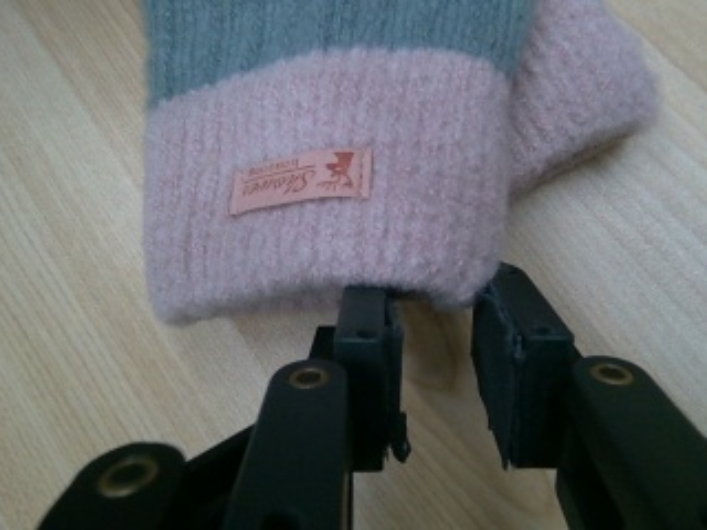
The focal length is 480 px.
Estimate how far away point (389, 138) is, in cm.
10.3
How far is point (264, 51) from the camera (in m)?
0.111
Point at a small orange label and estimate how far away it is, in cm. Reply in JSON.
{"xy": [325, 173], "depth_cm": 10.2}
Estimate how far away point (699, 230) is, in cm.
11.6
